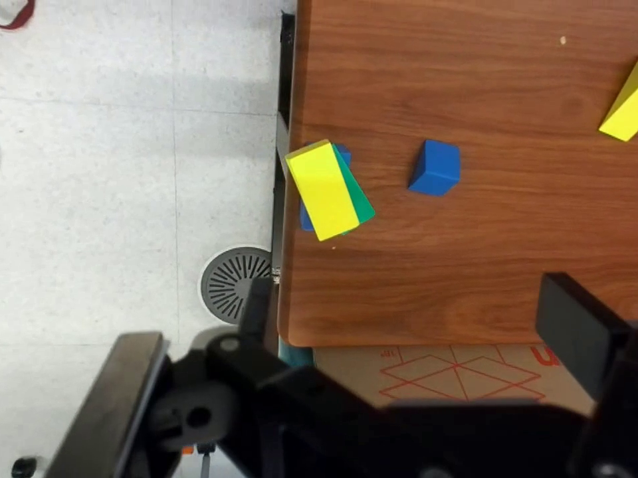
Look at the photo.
I'm curious how wide the yellow bar at column 323, row 190 is. (Unit: cm) Digits only.

3.0

Give the true size of the yellow bar at column 323, row 190 along its longest axis. (Unit: cm) Digits only.

6.1

